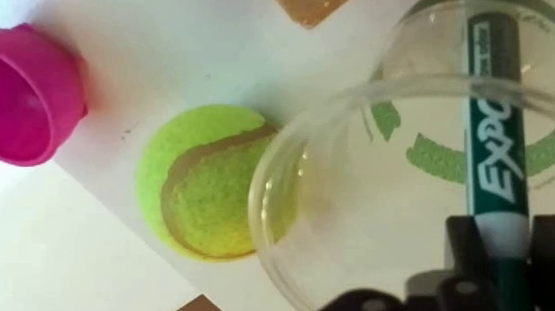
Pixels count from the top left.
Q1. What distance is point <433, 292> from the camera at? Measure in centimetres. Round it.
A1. 14 cm

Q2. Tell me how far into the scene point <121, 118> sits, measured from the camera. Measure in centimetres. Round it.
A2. 31 cm

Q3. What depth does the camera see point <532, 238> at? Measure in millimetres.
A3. 155 mm

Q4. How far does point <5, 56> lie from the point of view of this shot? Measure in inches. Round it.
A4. 11 in

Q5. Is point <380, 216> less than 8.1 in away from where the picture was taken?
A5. no

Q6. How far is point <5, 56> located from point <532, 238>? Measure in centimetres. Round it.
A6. 21 cm

